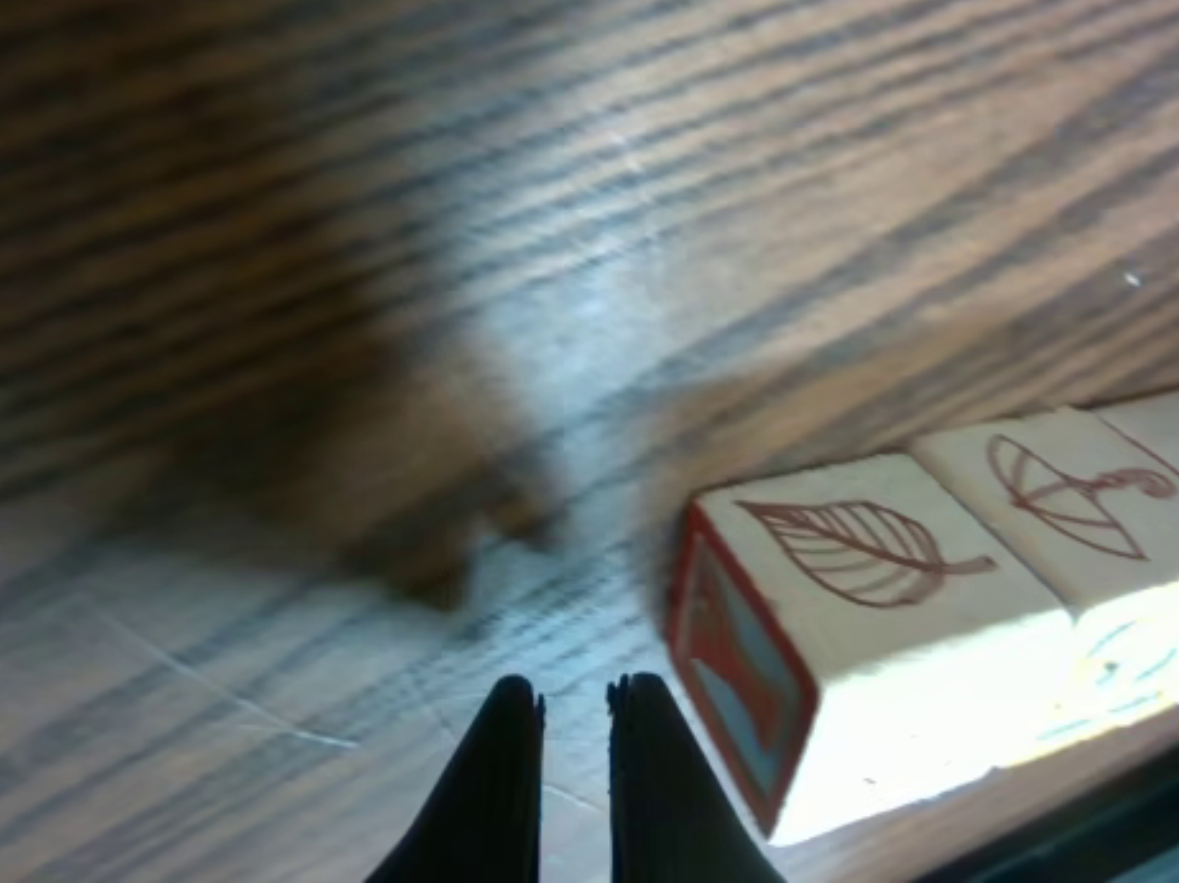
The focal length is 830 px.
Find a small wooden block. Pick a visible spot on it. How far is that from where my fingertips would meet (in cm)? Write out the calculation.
Where the fingertips would meet: pixel (558, 719), depth: about 9.5 cm
Small wooden block: pixel (866, 631), depth: about 8.3 cm
Forward = object depth - fingertip depth = 8.3 - 9.5 = -1.2 cm
Right of the fingertips: about 3.1 cm
Down from the fingertips: about -1.3 cm
Distance = sqrt(forward^2 + right^2 + down^2) = sqrt((-1.2)^2 + 3.1^2 + (-1.3)^2) = 3.6 cm
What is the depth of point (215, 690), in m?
0.09
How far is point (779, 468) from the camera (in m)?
0.10
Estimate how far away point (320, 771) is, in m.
0.11
